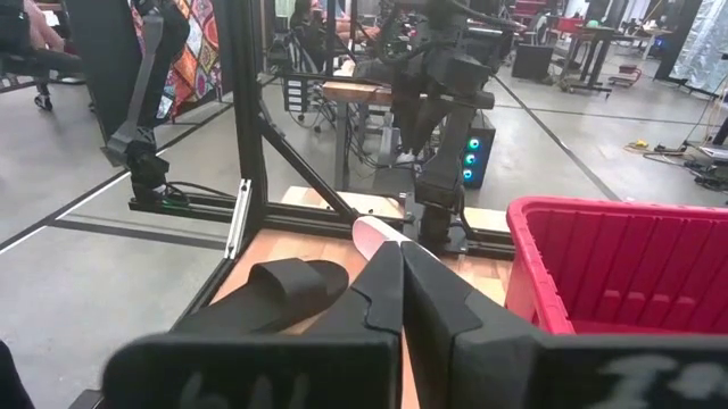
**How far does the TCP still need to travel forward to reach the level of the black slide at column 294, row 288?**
35.5 centimeters.

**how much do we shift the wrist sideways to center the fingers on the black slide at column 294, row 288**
11.1 centimeters to the left.

